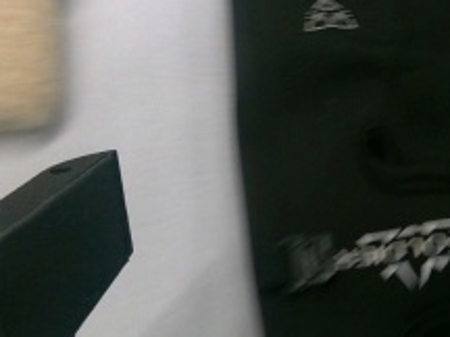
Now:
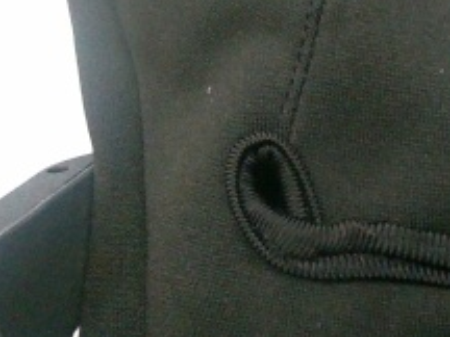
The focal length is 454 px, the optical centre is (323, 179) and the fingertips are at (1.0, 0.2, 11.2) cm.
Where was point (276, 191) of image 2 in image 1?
[380, 152]
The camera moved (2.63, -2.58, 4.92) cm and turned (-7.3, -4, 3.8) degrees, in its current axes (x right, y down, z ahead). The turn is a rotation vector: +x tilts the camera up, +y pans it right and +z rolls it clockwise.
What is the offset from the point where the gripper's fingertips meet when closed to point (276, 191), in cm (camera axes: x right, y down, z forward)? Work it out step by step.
Match in image 1: (380, 152)
Lens distortion: small
Corrected for the turn = (380, 152) rotated by (7.3, 4, -3.8) degrees = (410, 88)
Disparity in x = 410 - 276 = 134 px
Pixels from centre = 410 - 323 = 87 px
Depth = (focal length * move right - pixels from centre * move ahead) / disparity = (454 * 2.63 - 87 * 4.92) / 134 = (1194.02 - 428.04) / 134 = 765.98 / 134 = 5.7 cm
Right of the camera = (x - centre x) * depth / focal length = (276 - 323) * 5.7 / 454 = -0.6 cm
Down from the camera = (y - centre y) * depth / focal length = (191 - 179) * 5.7 / 454 = 0.2 cm
From the fingertips = (right, down, depth) - fingertips = (-0.6, 0.2, 5.7) - (1.0, 0.2, 11.2) = (-1.6, 0.0, -5.5) cm
Between the fingers? no
